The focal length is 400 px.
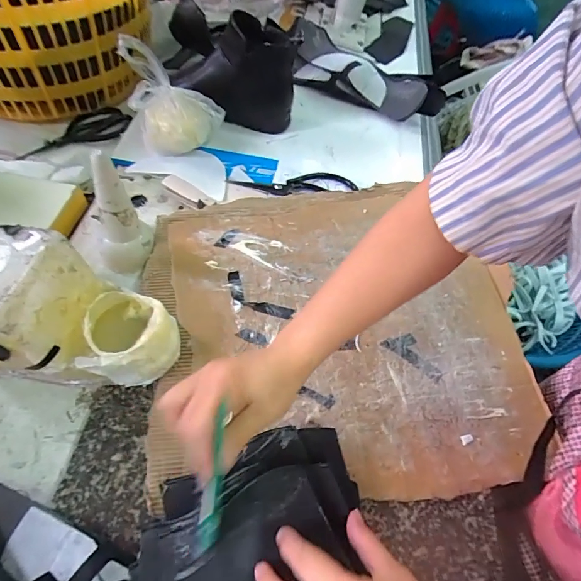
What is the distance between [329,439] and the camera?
35.7 centimetres

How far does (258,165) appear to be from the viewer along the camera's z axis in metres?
0.62

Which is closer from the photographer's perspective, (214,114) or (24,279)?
(24,279)

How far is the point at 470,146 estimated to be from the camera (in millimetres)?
285

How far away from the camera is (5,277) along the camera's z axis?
0.33 meters

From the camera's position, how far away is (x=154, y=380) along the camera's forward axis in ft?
1.29

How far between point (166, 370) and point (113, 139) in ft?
1.44

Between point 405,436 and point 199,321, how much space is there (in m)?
0.24

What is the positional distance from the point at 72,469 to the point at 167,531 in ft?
0.36

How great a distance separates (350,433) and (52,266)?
0.31 meters

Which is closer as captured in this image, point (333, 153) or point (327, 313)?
point (327, 313)

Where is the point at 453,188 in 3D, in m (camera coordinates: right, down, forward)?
(0.117, -0.073, 0.286)

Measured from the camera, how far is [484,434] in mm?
397

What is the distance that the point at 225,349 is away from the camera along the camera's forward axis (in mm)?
422

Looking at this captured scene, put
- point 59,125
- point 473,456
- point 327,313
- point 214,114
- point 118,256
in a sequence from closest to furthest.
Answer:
point 327,313, point 473,456, point 118,256, point 214,114, point 59,125

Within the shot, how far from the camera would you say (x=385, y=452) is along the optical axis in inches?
14.95

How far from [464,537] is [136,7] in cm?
85.5

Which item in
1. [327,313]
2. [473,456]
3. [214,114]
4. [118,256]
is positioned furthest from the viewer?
[214,114]

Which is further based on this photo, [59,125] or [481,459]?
[59,125]

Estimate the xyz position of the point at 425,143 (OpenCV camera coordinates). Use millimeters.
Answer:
(243, -265, 717)

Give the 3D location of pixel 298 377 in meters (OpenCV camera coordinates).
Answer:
(0.006, 0.066, 0.303)

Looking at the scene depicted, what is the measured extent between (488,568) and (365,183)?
1.877 ft

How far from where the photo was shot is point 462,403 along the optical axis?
16.26 inches
